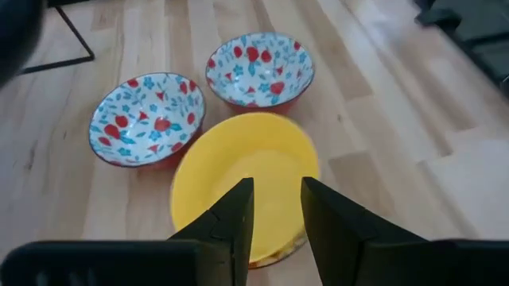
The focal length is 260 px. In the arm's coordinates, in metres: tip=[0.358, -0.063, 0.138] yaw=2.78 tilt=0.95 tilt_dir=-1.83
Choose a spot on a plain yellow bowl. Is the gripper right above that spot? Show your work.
Plain yellow bowl: at (255, 146)
Spot straight below the gripper: (288, 244)
Error right in the image ~ -0.024 m
Error up in the image ~ 0.085 m
Image right, in the arm's axes = (cos(yaw), sin(yaw)) = (cos(2.78), sin(2.78)) = (-0.935, 0.354)
Image up, in the arm's axes = (-sin(yaw), cos(yaw)) = (-0.354, -0.935)
Move = error right * image right + error up * image up = -0.024 * (-0.935, 0.354) + 0.085 * (-0.354, -0.935) = (-0.008, -0.088) m
New position = tip + move = (0.358, -0.063) + (-0.008, -0.088) = (0.350, -0.151) m
Length of the move = sqrt((-0.008)**2 + (-0.088)**2) = 0.088 m
Lined up (within 0.02 m)? 0.088 >= 0.02, so no
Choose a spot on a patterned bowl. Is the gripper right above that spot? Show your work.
Patterned bowl: at (260, 67)
Spot straight below the gripper: (288, 244)
Error right in the image ~ -0.022 m
Error up in the image ~ 0.227 m
Image right, in the arm's axes = (cos(yaw), sin(yaw)) = (cos(2.78), sin(2.78)) = (-0.935, 0.354)
Image up, in the arm's axes = (-sin(yaw), cos(yaw)) = (-0.354, -0.935)
Move = error right * image right + error up * image up = -0.022 * (-0.935, 0.354) + 0.227 * (-0.354, -0.935) = (-0.060, -0.220) m
New position = tip + move = (0.358, -0.063) + (-0.060, -0.220) = (0.298, -0.283) m
Length of the move = sqrt((-0.060)**2 + (-0.220)**2) = 0.228 m
Lined up (within 0.02 m)? 0.228 >= 0.02, so no
